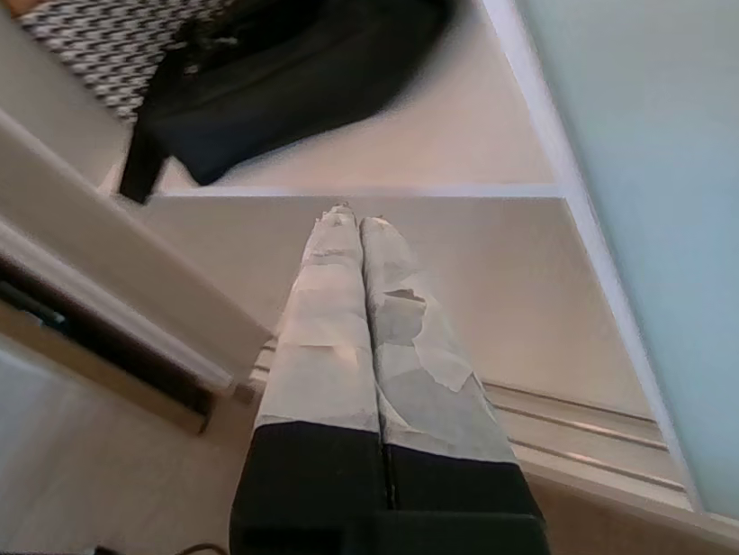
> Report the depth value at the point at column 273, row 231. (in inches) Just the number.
43.1
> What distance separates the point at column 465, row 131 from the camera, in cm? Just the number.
51.1
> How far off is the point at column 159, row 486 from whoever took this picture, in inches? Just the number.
45.2
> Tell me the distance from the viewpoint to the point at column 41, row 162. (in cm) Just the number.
75.0
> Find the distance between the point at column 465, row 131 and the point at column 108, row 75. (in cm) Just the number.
49.0
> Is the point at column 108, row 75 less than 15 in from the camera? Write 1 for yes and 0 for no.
0
